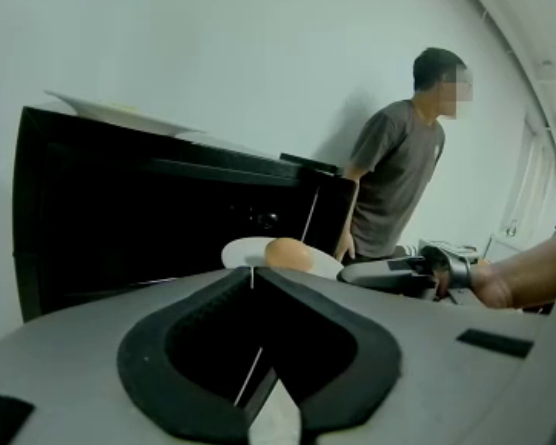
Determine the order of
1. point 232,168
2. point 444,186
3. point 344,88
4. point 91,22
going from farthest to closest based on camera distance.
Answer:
point 444,186 > point 344,88 > point 91,22 > point 232,168

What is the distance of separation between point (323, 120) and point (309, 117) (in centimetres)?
7.8

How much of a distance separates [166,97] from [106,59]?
0.27m

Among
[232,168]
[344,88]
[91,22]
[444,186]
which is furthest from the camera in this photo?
[444,186]

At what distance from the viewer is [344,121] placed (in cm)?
105.2

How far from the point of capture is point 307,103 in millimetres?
938

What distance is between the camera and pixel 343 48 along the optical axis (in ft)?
2.90

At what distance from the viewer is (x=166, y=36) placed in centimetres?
59.9

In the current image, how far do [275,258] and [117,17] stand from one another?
0.96 metres

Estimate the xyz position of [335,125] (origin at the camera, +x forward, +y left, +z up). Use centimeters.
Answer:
(103.8, -28.8, 45.5)

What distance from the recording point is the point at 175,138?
179 millimetres

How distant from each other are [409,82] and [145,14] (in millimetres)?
1415

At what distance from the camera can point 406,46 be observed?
39.95 inches

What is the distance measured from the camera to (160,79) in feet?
2.19

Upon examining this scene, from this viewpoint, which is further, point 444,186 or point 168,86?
point 444,186

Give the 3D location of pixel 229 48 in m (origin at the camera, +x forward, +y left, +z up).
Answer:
(0.710, 0.178, 0.666)

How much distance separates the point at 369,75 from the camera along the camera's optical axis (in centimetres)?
99.8

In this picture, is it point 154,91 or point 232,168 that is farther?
point 154,91

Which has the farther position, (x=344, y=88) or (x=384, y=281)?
(x=344, y=88)

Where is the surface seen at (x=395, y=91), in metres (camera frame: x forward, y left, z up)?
(1.099, -0.685, 0.690)

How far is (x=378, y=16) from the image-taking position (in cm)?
87.6

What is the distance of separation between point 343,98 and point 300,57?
29.9cm

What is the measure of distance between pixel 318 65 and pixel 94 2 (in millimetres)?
969
